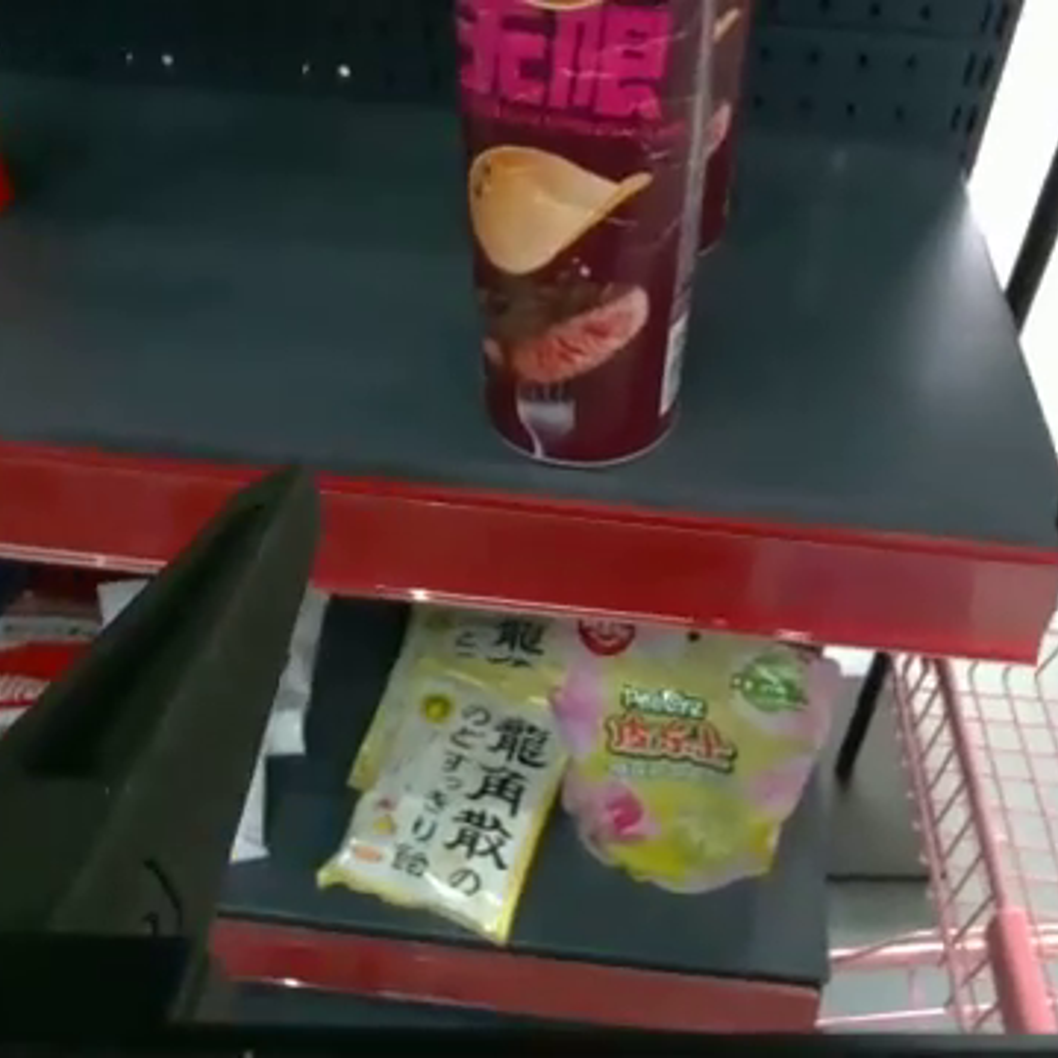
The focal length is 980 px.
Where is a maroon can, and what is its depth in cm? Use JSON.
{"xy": [586, 72], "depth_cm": 22.7}
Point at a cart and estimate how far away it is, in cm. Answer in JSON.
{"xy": [1015, 944], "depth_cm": 42.4}
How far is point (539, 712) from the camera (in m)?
0.708
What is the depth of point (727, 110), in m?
0.371
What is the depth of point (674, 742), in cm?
57.5
